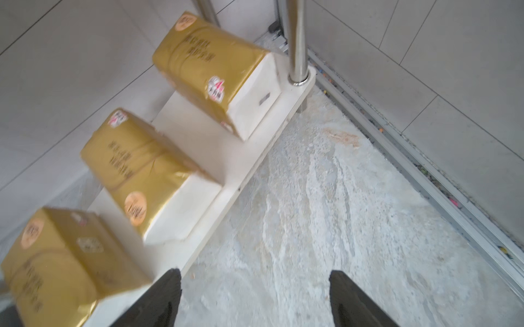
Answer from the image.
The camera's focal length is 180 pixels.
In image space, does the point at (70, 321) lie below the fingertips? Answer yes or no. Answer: Yes.
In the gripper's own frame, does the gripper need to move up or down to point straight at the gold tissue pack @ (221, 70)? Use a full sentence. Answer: To aim directly at the gold tissue pack @ (221, 70), the end effector must shift, in its own frame, up.
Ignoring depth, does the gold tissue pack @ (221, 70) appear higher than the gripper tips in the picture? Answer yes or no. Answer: Yes.
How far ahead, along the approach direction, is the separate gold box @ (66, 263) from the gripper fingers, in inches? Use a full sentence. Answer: The remaining forward travel before the fingers are even with the separate gold box @ (66, 263) is 3 inches.
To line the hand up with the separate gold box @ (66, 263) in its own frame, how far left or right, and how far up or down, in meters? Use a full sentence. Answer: The alignment correction needed for the separate gold box @ (66, 263) in the tool frame is 0.20 meters to the left and 0.08 meters down.
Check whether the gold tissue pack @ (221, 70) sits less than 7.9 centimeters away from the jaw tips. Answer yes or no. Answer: No.
